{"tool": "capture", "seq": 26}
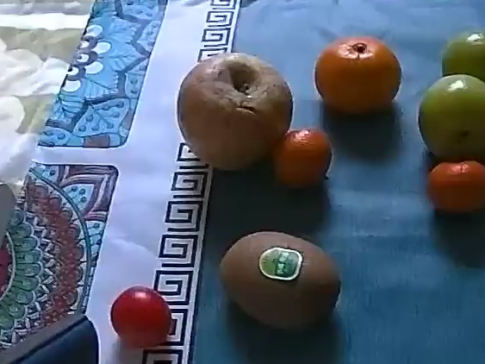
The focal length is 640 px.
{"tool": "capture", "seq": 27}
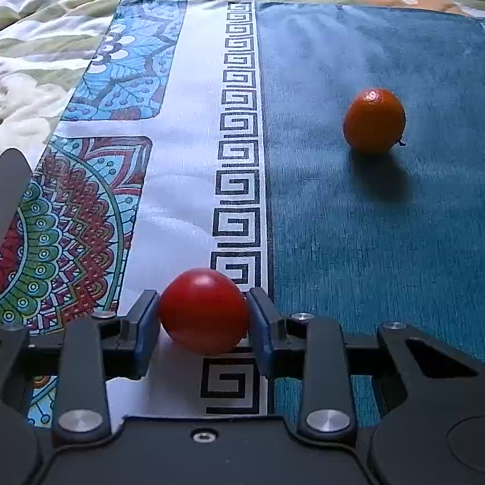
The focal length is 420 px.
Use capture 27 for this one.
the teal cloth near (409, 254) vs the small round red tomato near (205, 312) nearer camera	The small round red tomato
